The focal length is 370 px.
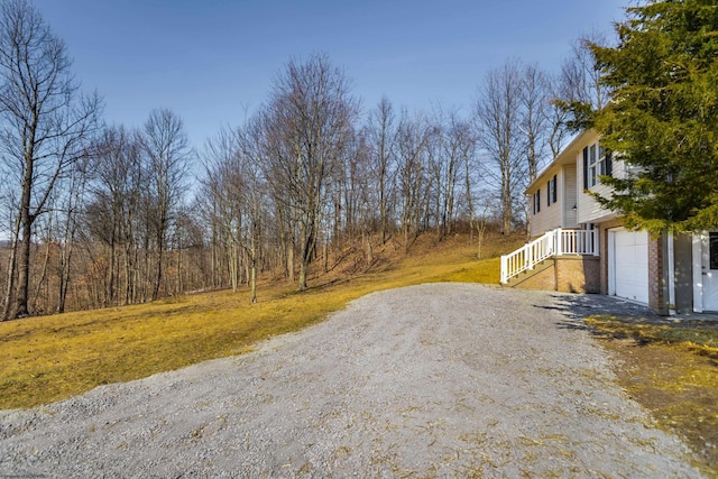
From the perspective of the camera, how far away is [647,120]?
4.52m

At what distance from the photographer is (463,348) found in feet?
18.2

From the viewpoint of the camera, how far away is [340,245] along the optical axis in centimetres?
3138

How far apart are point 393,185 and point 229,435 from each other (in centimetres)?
2854

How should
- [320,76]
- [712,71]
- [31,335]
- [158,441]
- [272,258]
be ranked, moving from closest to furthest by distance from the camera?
1. [158,441]
2. [712,71]
3. [31,335]
4. [320,76]
5. [272,258]

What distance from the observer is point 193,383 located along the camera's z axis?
4.65 meters

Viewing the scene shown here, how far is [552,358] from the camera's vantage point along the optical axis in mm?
5027

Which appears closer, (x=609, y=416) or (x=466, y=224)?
(x=609, y=416)

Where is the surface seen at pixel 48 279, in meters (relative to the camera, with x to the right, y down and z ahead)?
(-22.09, 2.88, 26.14)

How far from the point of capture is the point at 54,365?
239 inches

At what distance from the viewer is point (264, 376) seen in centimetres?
477

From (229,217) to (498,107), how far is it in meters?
22.9

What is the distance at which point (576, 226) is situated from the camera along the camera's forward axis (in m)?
13.6

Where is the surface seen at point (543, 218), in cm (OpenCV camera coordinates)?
(896, -104, 1783)

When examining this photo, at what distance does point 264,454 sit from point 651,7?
733 centimetres

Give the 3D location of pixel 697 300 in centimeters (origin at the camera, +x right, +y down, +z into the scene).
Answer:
(701, 125, 760)

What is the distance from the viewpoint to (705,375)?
4.17 m

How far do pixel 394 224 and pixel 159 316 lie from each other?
23.7 meters

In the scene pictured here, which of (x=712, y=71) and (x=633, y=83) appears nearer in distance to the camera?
(x=712, y=71)

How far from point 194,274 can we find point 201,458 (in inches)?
1449

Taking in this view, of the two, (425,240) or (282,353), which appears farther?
(425,240)

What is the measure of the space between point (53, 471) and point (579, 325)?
25.7 feet

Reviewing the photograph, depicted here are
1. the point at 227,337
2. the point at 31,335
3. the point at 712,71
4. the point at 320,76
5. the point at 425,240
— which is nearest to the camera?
the point at 712,71
